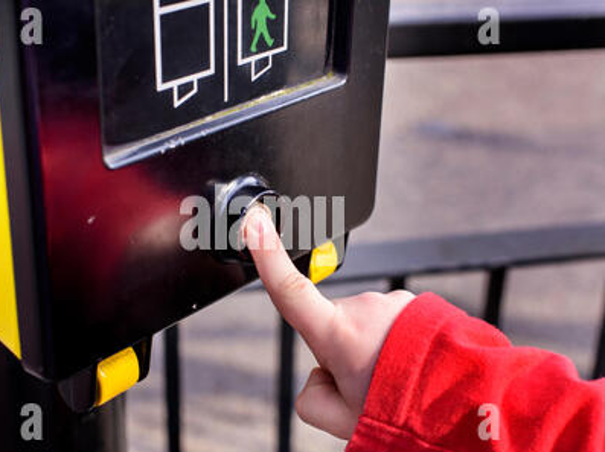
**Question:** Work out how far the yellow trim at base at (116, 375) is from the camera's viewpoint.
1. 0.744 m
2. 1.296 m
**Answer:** 1.

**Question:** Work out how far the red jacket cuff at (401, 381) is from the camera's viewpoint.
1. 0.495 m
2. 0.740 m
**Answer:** 2.

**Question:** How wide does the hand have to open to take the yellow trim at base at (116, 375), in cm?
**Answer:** 2.0 cm.

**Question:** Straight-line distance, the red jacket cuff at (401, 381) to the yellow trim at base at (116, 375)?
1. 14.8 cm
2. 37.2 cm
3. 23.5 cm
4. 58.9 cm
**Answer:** 1.

